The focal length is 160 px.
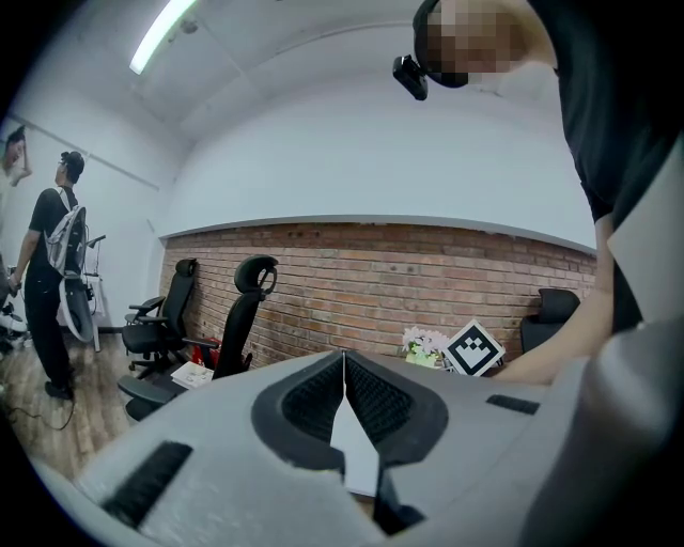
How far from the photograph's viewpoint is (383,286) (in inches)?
31.85

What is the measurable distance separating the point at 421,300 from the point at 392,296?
0.15 meters

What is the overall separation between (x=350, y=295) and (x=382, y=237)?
0.36 meters

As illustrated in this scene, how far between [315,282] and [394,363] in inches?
33.37

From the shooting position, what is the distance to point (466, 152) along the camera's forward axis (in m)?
0.63

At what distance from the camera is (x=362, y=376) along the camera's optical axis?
0.274 ft

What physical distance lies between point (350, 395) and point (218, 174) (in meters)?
1.96

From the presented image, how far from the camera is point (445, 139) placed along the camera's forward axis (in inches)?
26.45

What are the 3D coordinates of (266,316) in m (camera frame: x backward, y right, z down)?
(-0.970, -0.492, 0.288)

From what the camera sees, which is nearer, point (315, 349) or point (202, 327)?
point (315, 349)

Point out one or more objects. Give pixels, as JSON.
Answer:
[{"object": "tabletop", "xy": [230, 404]}]

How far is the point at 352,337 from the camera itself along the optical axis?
2.657 ft

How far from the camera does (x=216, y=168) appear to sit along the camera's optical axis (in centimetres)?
125.0

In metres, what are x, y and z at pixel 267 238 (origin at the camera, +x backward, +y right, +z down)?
(-1.062, -0.526, -0.239)

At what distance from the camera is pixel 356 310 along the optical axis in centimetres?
82.6

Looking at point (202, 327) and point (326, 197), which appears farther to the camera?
point (202, 327)

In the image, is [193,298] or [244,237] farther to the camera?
[193,298]

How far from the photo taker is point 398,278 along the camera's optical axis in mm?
796
